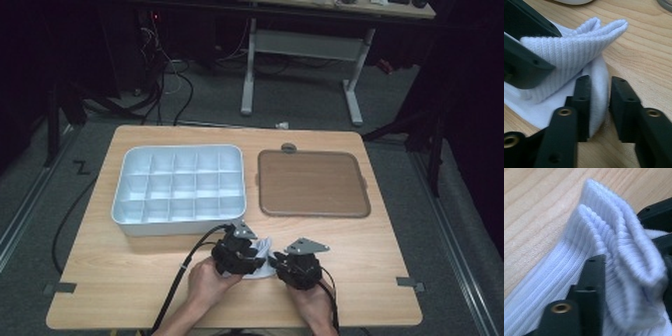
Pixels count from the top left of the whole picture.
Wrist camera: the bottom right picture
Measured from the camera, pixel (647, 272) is 91 millimeters away.
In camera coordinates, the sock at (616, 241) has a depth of 107 millimeters.
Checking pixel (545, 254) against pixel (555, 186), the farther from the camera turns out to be pixel (555, 186).
